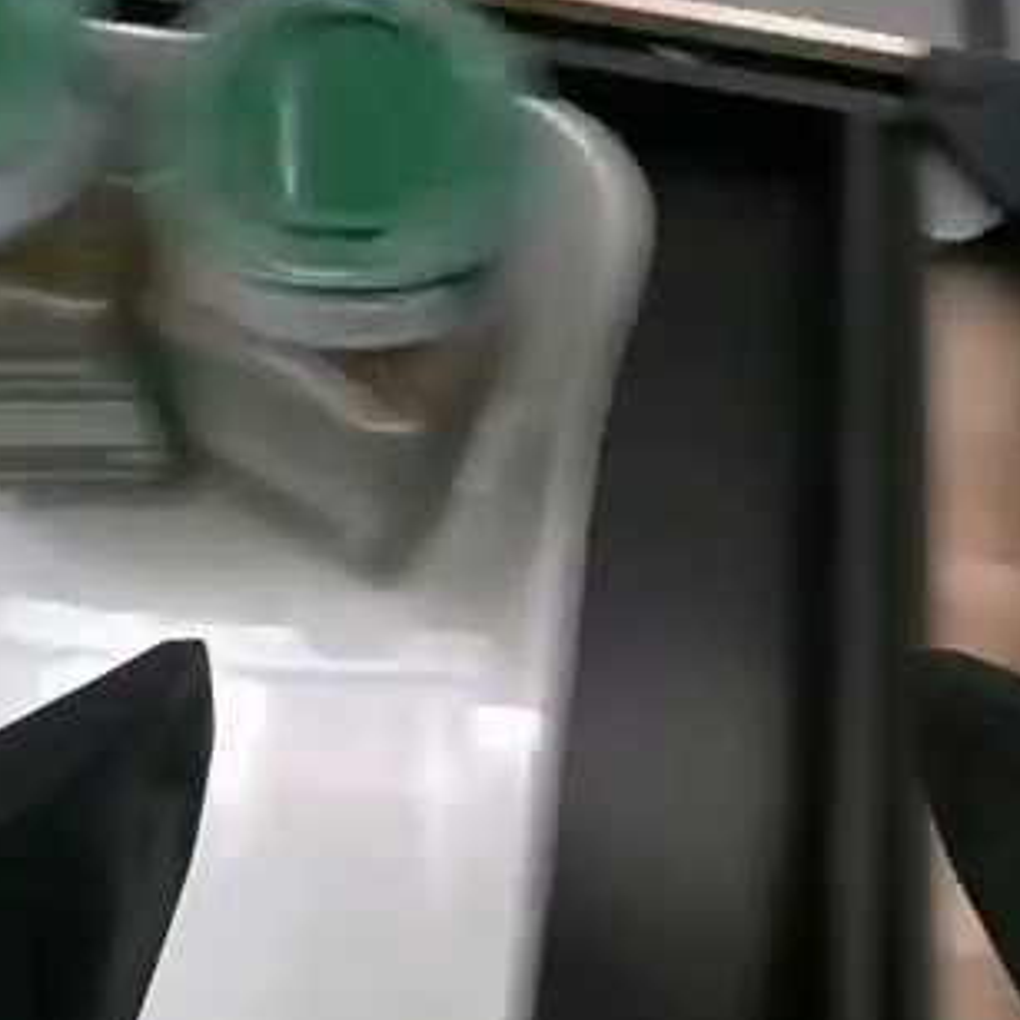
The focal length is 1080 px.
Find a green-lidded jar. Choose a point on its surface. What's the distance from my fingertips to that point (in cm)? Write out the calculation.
Where the fingertips would meet: at (571, 688), depth ≈ 10.9 cm
Green-lidded jar: at (337, 131), depth ≈ 12.1 cm
Ahead = object depth − fingertip depth = 12.1 − 10.9 = 1.2 cm
Right of the fingertips ≈ -2.5 cm
Down from the fingertips ≈ -6.1 cm
Total distance = √(ahead² + right² + down²) = √(1.2² + (-2.5)² + (-6.1)²) = 6.7 cm
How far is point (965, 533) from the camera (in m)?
0.23
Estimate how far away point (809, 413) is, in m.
0.24
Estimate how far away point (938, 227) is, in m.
0.24
